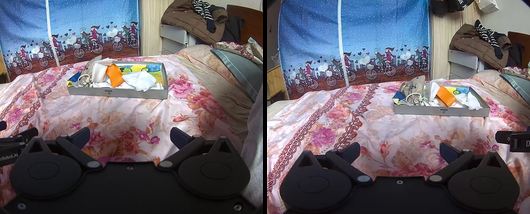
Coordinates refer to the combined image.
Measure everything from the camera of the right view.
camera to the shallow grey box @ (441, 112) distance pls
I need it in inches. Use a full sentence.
Seen from the camera, the shallow grey box @ (441, 112) lies at a depth of 15.7 in.
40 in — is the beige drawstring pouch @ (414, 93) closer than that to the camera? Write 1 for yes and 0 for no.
1
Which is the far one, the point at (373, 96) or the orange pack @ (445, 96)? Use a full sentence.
Between the point at (373, 96) and the orange pack @ (445, 96), the object deeper in the scene is the point at (373, 96).
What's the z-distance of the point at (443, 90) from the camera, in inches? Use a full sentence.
From the lens, the point at (443, 90) is about 17.2 in away.
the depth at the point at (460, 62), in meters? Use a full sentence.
From the lens, the point at (460, 62) is about 1.012 m away.
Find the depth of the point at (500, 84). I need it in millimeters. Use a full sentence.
Along the camera's viewing axis, the point at (500, 84) is 635 mm out.
